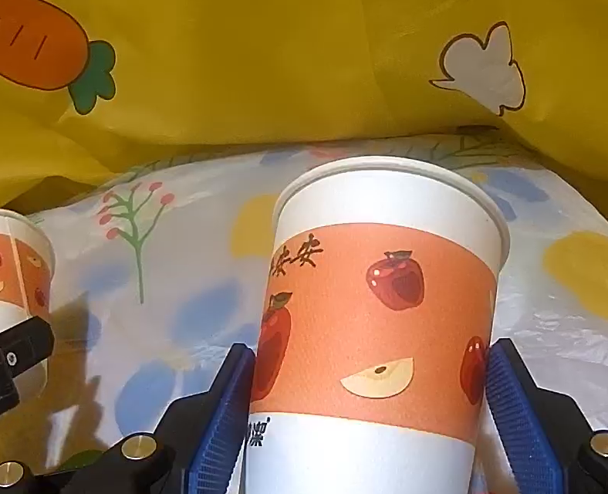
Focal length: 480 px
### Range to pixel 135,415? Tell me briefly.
About 206 mm.

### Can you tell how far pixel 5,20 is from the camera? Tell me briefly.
Roughly 305 mm.

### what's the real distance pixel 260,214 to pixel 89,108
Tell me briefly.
Straight line: 195 mm.

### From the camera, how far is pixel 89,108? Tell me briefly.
The camera is 360 mm from pixel 89,108.

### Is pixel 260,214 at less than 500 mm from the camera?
Yes.

